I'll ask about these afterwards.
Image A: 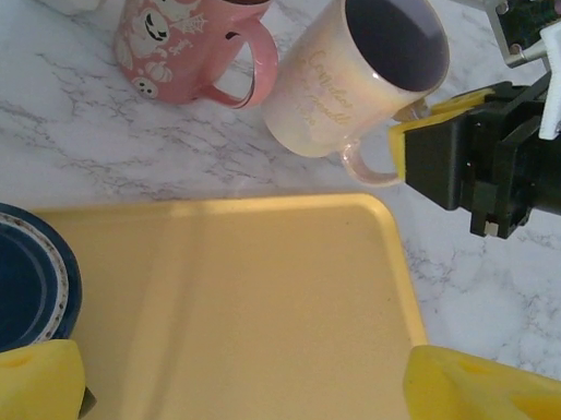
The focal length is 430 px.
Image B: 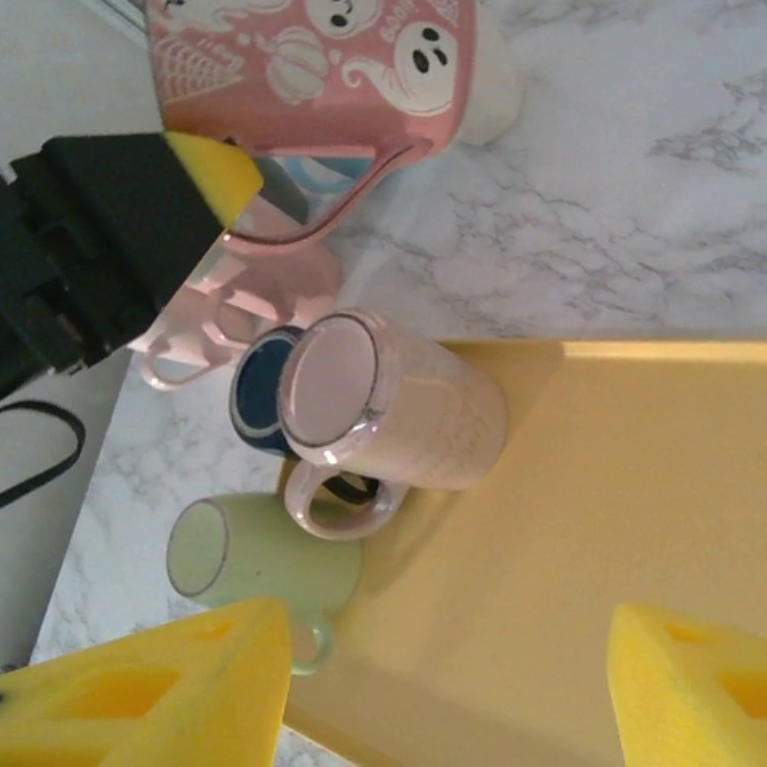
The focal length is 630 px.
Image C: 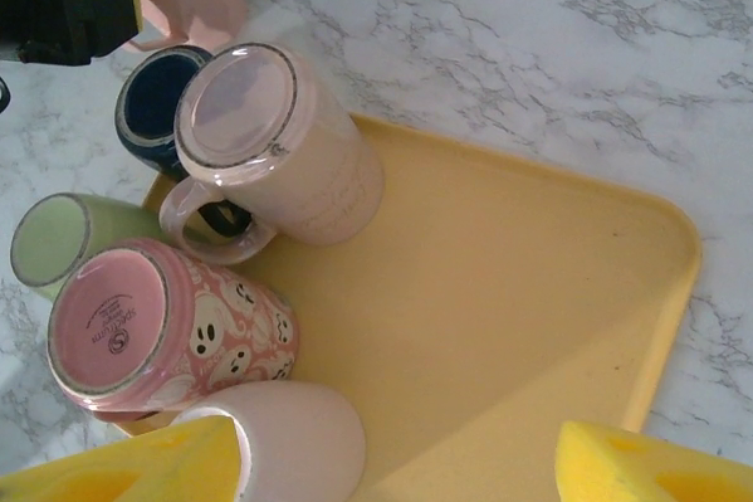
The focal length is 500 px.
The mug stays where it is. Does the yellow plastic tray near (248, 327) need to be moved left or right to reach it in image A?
right

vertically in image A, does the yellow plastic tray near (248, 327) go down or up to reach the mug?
up

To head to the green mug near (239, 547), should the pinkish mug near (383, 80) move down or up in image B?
down

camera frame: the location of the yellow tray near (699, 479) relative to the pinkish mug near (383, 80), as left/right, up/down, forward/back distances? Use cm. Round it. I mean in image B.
right 15; down 16; forward 8

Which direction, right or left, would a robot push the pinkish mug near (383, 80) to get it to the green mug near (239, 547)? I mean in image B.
left

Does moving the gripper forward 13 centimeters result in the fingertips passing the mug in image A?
no

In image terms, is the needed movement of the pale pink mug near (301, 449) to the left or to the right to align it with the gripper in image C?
right

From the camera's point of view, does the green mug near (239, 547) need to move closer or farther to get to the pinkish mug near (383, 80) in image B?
closer

